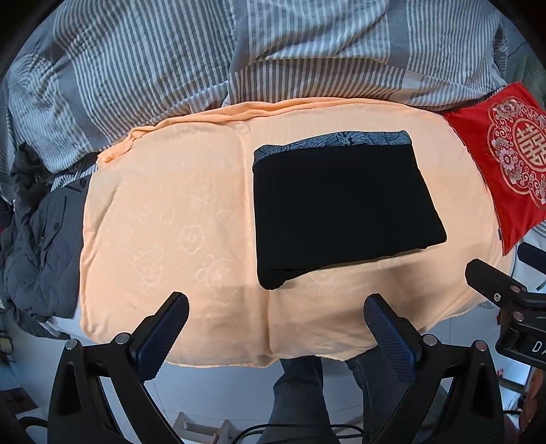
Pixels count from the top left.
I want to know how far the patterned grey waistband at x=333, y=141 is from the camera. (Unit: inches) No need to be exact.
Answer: Approximately 11 inches
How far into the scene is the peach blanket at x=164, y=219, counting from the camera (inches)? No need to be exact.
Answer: Approximately 13 inches
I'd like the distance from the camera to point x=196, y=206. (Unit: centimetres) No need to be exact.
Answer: Approximately 34 centimetres
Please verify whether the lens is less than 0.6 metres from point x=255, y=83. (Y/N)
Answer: Y
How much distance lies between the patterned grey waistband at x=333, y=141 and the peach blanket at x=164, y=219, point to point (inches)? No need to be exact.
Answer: Approximately 12 inches
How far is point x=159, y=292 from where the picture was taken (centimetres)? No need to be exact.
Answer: Approximately 31 centimetres
